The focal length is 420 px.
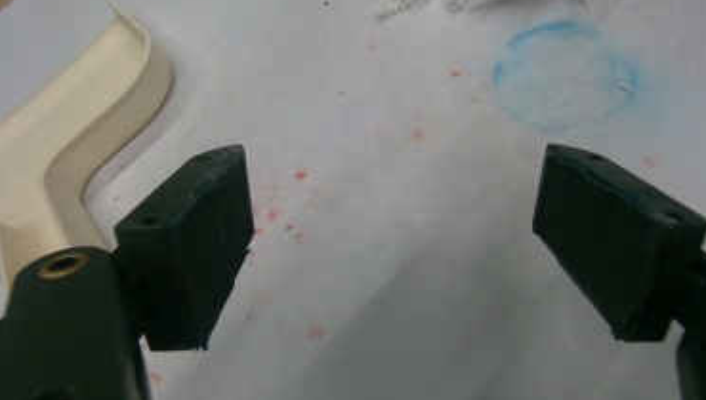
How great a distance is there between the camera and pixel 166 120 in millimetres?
198

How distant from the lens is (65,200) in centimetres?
17.6

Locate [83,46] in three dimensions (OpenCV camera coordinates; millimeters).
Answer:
(-167, -95, 262)

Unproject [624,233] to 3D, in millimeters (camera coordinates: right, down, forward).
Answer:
(50, 6, 73)

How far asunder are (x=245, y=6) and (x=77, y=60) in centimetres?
10.8

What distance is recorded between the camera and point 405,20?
0.176 m

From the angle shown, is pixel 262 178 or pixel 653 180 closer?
pixel 653 180

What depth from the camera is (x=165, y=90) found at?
0.203 meters

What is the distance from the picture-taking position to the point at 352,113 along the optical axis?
162mm

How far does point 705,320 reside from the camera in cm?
6.3

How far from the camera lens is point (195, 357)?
13.6 centimetres

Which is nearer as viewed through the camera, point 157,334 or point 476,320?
point 157,334

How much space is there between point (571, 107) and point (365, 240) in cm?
8.0

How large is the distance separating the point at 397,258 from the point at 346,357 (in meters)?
0.033

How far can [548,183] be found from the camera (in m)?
0.094

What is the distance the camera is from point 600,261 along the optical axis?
3.15 inches

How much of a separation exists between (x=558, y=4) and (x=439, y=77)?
0.053 meters

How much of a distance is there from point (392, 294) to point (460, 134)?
0.059 meters

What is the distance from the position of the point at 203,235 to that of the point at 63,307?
26 millimetres

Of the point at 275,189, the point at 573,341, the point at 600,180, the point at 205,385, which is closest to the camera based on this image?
the point at 600,180

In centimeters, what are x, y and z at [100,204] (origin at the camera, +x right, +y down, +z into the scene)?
(-11.1, 0.2, 18.6)

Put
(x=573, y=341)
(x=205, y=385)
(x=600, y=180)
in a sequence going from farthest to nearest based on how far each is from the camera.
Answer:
(x=205, y=385) → (x=573, y=341) → (x=600, y=180)

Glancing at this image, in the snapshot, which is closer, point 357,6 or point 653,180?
point 653,180
